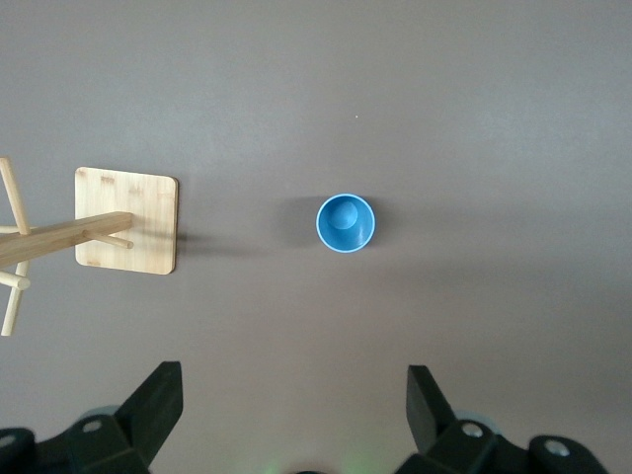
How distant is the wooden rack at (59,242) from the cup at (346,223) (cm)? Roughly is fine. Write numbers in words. Thirty-nine centimetres.
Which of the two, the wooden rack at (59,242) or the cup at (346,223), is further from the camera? The cup.
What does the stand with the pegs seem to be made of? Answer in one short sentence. It seems to be made of light-coloured wood.
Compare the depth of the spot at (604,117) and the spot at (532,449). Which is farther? The spot at (604,117).
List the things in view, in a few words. Blue cup, wooden peg stand, black gripper parts, grey surface
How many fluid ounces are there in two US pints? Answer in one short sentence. There are 32 US fluid ounces in two US pints.
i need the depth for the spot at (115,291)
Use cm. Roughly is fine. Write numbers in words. Sixty-five centimetres.
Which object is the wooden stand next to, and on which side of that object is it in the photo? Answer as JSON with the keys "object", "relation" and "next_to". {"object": "wooden stand", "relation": "to the left of", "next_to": "blue cup"}
